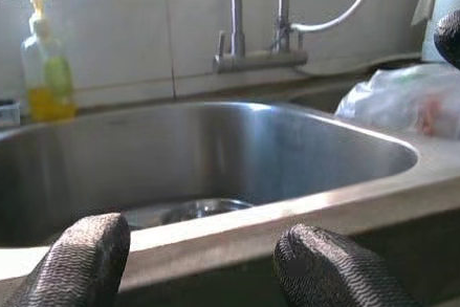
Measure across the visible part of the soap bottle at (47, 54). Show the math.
Physical size ≈ 6.2 cm
Opposite edges: (22, 59), (64, 52)
Size in the image = √((64 - 22)² + (59 - 52)²) = 43 px
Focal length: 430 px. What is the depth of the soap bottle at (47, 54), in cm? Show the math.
Distance = focal length · physical size / size in the image = 430 · 6.2 / 43 = 62.0 cm
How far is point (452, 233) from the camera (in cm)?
26.7
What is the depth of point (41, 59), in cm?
63.4
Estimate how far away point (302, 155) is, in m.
0.592
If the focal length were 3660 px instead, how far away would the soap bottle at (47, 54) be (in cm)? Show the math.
Distance = focal length · physical size / size in the image = 3660 · 6.2 / 43 = 527.7 cm
